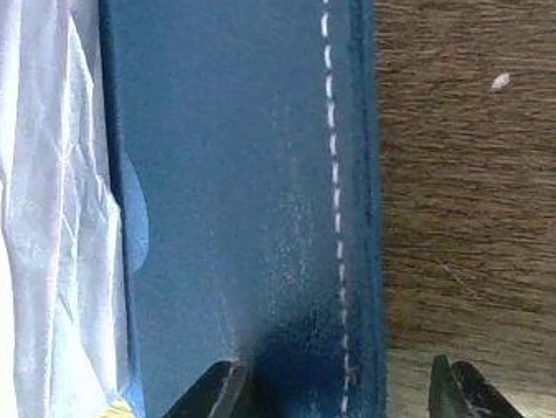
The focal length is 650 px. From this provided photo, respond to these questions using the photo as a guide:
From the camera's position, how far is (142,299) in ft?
0.38

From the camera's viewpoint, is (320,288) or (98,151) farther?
(98,151)

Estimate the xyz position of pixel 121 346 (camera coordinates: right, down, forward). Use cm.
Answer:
(-2.9, 2.5, 12.3)

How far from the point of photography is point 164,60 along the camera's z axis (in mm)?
93

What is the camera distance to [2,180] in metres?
0.10

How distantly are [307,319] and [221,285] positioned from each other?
1.9cm

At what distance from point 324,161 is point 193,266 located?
36 mm

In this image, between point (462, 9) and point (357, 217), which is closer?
point (357, 217)

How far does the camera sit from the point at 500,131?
9.4 cm

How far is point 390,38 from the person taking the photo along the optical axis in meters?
0.10

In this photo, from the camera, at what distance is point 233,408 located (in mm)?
84

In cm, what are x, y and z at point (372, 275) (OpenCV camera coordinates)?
(1.1, 0.7, 7.3)

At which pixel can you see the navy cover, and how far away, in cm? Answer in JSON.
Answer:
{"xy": [226, 136], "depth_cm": 8.6}

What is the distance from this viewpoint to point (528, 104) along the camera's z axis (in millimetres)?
91

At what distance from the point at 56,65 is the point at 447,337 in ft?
0.25

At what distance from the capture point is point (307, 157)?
0.07 meters

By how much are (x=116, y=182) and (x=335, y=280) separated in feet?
0.17
